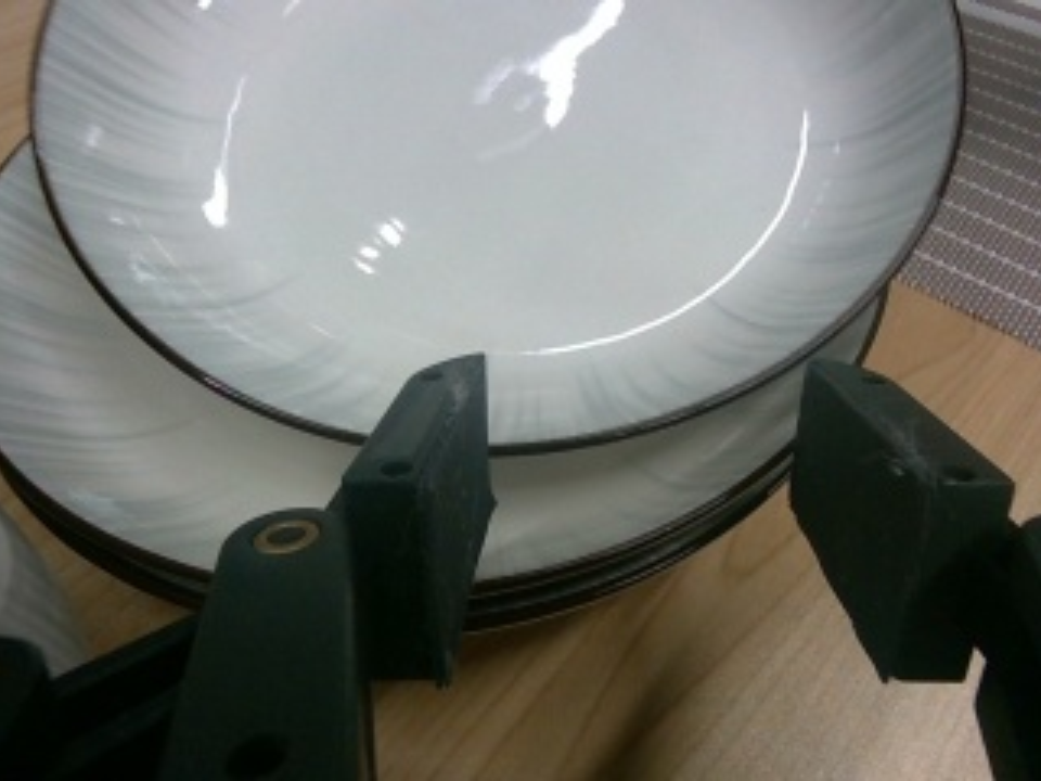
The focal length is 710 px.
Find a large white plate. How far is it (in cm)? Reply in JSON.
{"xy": [600, 190], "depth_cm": 16.7}
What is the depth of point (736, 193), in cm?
16.1
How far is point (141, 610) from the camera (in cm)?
13.0
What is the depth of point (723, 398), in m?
0.11
